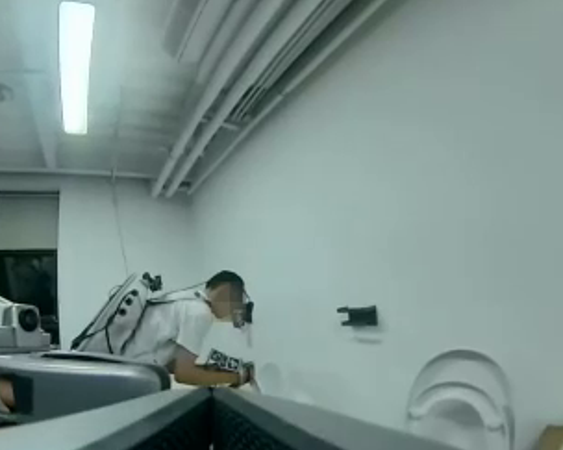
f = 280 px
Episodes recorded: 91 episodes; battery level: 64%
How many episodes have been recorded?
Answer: 91 episodes
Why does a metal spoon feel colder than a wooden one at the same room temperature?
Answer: Metal conducts heat away from your hand faster than wood does.
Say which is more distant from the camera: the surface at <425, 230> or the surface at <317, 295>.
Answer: surface at <317, 295>
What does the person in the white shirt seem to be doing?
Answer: leaning over and working with their hands
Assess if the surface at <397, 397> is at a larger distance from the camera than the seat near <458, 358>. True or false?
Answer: true
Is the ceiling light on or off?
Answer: The ceiling light is on.
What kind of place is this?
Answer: an indoor room with pale walls
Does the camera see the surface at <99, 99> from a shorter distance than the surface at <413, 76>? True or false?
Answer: false
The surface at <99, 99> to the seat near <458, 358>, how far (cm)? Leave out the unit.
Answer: 265.8
